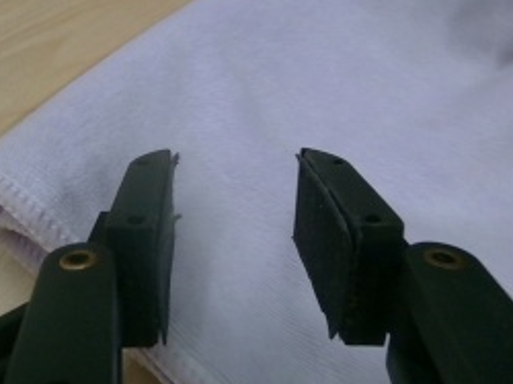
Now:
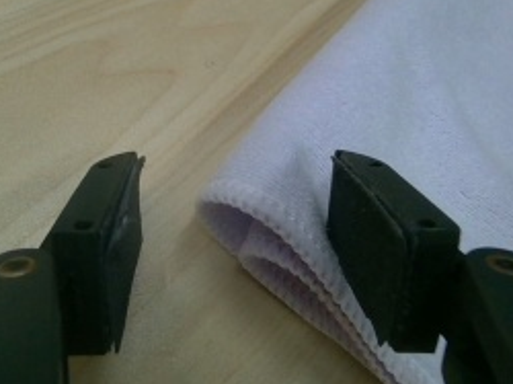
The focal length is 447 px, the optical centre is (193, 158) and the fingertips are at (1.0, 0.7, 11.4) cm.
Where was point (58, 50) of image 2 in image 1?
out of view
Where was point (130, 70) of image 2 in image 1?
[4, 113]
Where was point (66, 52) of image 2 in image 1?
out of view
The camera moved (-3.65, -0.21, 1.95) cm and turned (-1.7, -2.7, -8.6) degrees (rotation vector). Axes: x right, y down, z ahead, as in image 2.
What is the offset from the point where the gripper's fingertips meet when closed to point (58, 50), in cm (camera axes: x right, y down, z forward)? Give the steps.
In image 1: out of view, so can't triangulate
Estimated depth ≈ 13.9 cm
Right of the camera = (x − centre x) × depth / focal length = (58 − 193) × 13.9 / 447 = -4.2 cm
Down from the camera = (y − centre y) × depth / focal length = (50 − 158) × 13.9 / 447 = -3.4 cm
Offset = (right, down, depth) − fingertips = (-4.2, -3.4, 13.9) − (1.0, 0.7, 11.4) = (-5.2, -4.1, 2.5) cm
Would closing now pinch that exact spot? no
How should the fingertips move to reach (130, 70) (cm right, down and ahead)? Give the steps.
In image 1: (4, 113)
Lens distortion: small
Corrected for the turn = (4, 113) rotated by (1.7, 2.7, 8.6) degrees = (37, 75)
Parallax in x = 37 − 130 = -93 px
Pixels from centre = 37 − 193 = -156 px
Depth = (focal length × move right − pixels from centre × move ahead) / parallax = (447 × (-3.65) − (-156) × 1.95) / (-93) = (-1631.55 − (-304.2)) / (-93) = -1327.35 / (-93) = 14.3 cm
Right of the camera = (x − centre x) × depth / focal length = (130 − 193) × 14.3 / 447 = -2.0 cm
Down from the camera = (y − centre y) × depth / focal length = (70 − 158) × 14.3 / 447 = -2.8 cm
Offset = (right, down, depth) − fingertips = (-2.0, -2.8, 14.3) − (1.0, 0.7, 11.4) = (-3.0, -3.5, 2.9) cm
Would closing now pinch that exact spot? no
